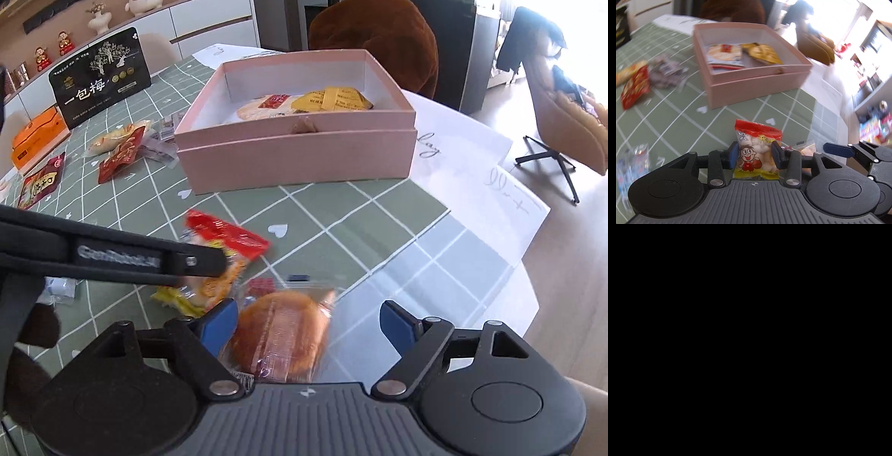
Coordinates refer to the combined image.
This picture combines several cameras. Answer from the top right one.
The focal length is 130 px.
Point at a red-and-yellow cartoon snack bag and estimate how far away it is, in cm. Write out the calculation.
Location: (758, 151)
Edges: (756, 176), (758, 123)
Apparent size = √((758 − 756)² + (176 − 123)²) = 53 px
Physical size ≈ 6.3 cm
Distance = focal length × physical size ÷ apparent size = 130 × 6.3 ÷ 53 = 15.5 cm
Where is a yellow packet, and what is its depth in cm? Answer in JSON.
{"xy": [763, 53], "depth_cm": 25.5}
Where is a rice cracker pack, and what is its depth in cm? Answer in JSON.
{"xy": [724, 53], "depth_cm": 25.1}
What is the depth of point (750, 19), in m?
0.704
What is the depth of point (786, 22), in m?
1.520
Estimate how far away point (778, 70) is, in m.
0.192
